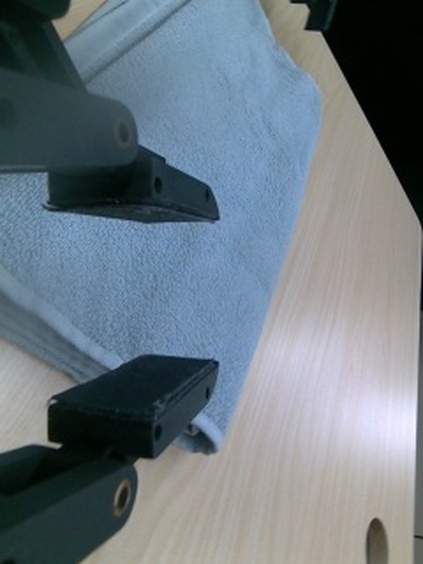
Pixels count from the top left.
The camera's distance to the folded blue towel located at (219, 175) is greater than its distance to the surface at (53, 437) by 22 cm.
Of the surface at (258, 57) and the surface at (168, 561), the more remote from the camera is the surface at (258, 57).
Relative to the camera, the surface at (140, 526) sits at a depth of 21 cm.
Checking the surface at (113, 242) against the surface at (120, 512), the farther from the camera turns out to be the surface at (113, 242).
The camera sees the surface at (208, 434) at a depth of 23 cm.
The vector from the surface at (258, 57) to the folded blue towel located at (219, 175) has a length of 16 cm.
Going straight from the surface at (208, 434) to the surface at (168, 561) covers 7 cm.
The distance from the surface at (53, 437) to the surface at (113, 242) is 16 cm.
